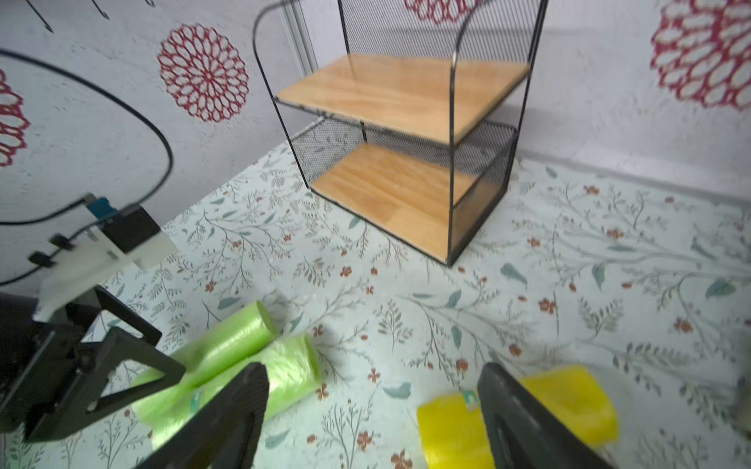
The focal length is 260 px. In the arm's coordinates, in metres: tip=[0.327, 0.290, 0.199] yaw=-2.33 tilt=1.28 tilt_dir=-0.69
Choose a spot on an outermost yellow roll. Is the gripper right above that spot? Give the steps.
Outermost yellow roll: pixel (567, 389)
Spot straight below the gripper: (420, 463)
Error right in the image ~ 0.117 m
Error up in the image ~ 0.032 m
Image right, in the arm's axes = (cos(yaw), sin(yaw)) = (cos(-2.33), sin(-2.33)) = (-0.688, -0.725)
Image up, in the arm's axes = (-sin(yaw), cos(yaw)) = (0.725, -0.688)
Move = error right * image right + error up * image up = 0.117 * (-0.688, -0.725) + 0.032 * (0.725, -0.688) = (-0.057, -0.107) m
New position = tip + move = (0.327, 0.290) + (-0.057, -0.107) = (0.270, 0.183) m
Length of the move = sqrt((-0.057)**2 + (-0.107)**2) = 0.121 m
Lined up (within 0.02 m)? 0.121 >= 0.02, so no
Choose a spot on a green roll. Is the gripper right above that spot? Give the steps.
Green roll: pixel (236, 339)
Spot straight below the gripper: (420, 463)
Error right in the image ~ -0.179 m
Error up in the image ~ 0.092 m
Image right, in the arm's axes = (cos(yaw), sin(yaw)) = (cos(-2.33), sin(-2.33)) = (-0.688, -0.725)
Image up, in the arm's axes = (-sin(yaw), cos(yaw)) = (0.725, -0.688)
Move = error right * image right + error up * image up = -0.179 * (-0.688, -0.725) + 0.092 * (0.725, -0.688) = (0.190, 0.066) m
New position = tip + move = (0.327, 0.290) + (0.190, 0.066) = (0.517, 0.356) m
Length of the move = sqrt(0.190**2 + 0.066**2) = 0.201 m
Lined up (within 0.02 m)? 0.201 >= 0.02, so no
